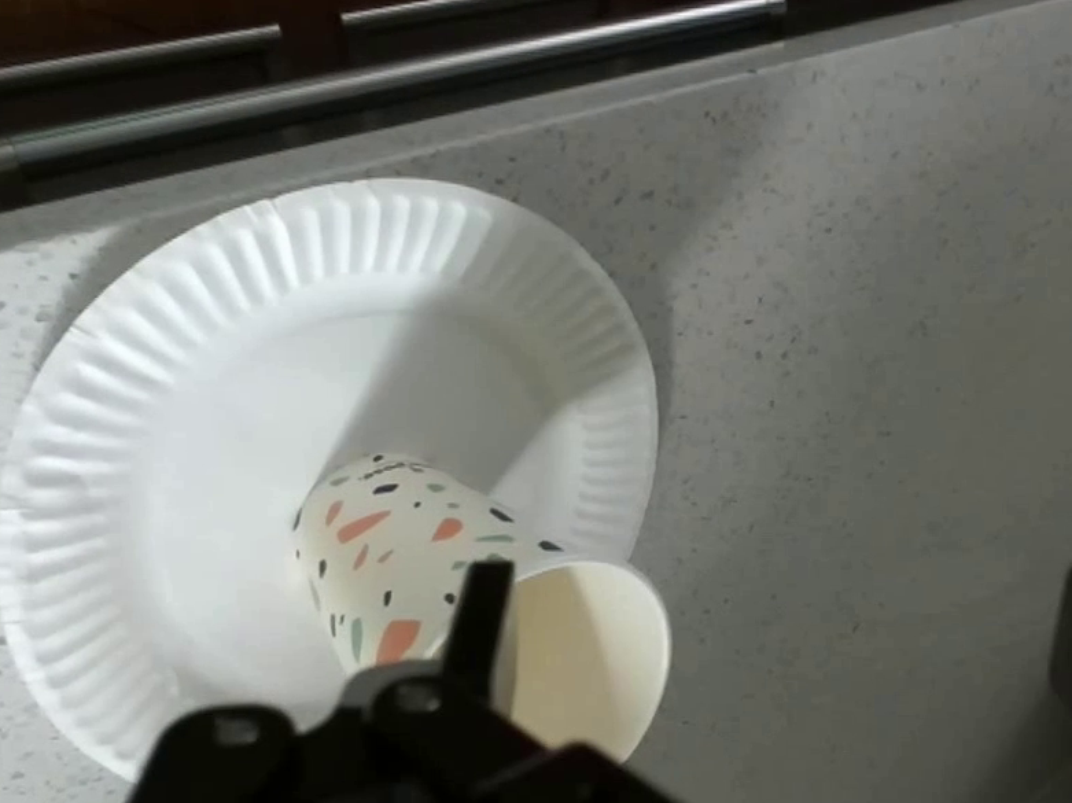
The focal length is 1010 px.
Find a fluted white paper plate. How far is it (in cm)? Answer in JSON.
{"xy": [375, 316], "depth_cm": 31.4}
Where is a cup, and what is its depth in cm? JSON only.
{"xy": [394, 525], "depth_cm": 28.9}
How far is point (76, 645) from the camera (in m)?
0.291
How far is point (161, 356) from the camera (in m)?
0.277
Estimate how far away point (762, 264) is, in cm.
40.3
